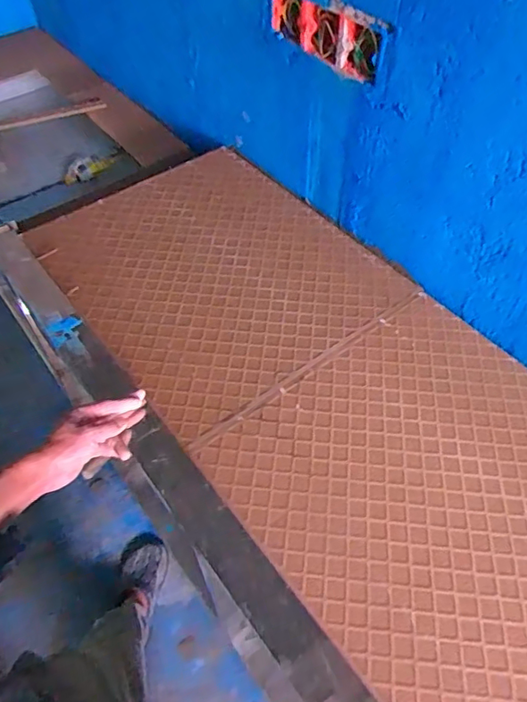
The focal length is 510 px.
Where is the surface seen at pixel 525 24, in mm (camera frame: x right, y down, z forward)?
(291, -362, 572)

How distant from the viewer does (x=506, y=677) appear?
557mm

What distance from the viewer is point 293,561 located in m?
0.633

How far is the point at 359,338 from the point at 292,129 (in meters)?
0.447

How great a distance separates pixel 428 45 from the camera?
67.4 cm

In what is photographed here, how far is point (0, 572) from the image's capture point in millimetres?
531

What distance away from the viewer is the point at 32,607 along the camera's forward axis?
1393 mm

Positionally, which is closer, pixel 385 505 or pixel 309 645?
pixel 309 645

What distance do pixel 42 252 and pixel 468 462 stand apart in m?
0.823

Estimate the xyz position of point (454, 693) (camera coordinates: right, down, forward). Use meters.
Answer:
(0.203, 0.365, 0.548)

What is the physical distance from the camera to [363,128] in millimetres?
846

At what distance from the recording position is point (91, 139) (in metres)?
1.488

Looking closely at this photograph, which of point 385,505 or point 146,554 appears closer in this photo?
point 385,505

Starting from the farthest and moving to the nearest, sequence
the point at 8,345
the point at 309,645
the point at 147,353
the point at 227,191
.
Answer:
the point at 8,345
the point at 227,191
the point at 147,353
the point at 309,645

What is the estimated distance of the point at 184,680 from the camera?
127.9 cm

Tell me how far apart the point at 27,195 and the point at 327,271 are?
1.044m

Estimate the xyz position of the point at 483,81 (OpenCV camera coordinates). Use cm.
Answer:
(27.4, -33.5, 64.0)

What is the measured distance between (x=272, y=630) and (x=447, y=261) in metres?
0.598

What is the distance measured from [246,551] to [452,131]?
24.54 inches

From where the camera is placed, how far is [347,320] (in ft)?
2.861

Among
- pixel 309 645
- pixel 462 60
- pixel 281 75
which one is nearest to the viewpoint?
pixel 309 645

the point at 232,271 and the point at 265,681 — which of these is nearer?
the point at 232,271

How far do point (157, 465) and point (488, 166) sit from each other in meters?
0.599
